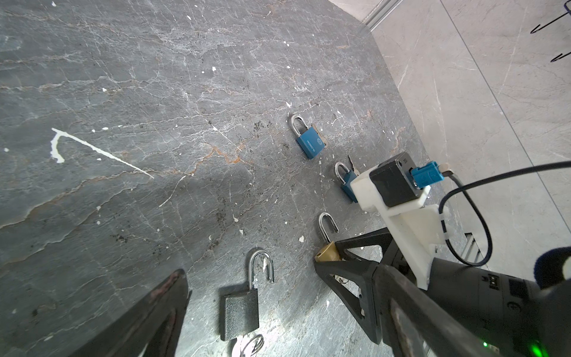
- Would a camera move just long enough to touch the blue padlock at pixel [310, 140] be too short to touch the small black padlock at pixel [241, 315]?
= no
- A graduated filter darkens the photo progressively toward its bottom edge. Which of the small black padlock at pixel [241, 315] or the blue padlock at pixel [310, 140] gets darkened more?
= the small black padlock
